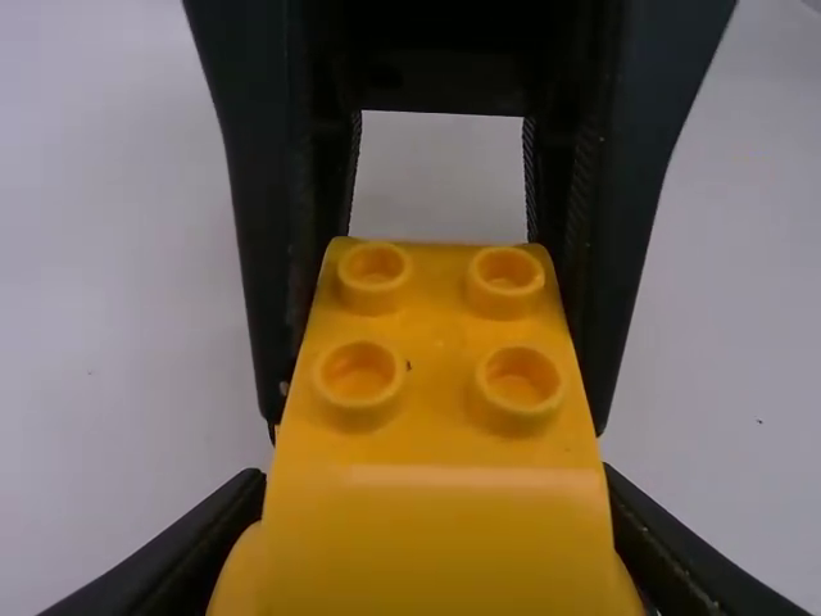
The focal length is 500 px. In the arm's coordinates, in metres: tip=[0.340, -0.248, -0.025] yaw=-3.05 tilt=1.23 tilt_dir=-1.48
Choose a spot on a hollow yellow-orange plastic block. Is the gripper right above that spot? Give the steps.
Hollow yellow-orange plastic block: at (438, 487)
Where the gripper would land: (424, 494)
Gap right in the image ≈ 0.001 m
Gap up in the image ≈ -0.019 m
Image right, in the arm's axes = (cos(yaw), sin(yaw)) = (cos(-3.05), sin(-3.05)) = (-0.996, -0.091)
Image up, in the arm's axes = (-sin(yaw), cos(yaw)) = (0.091, -0.996)
Move = gap right × image right + gap up × image up = 0.001 × (-0.996, -0.091) + (-0.019) × (0.091, -0.996) = (-0.003, 0.019) m
New position = tip + move = (0.340, -0.248) + (-0.003, 0.019) = (0.337, -0.229) m
Distance to move = √((-0.003)² + 0.019²) = 0.019 m
Lined up (within 0.02 m)? 0.019 < 0.02, so yes
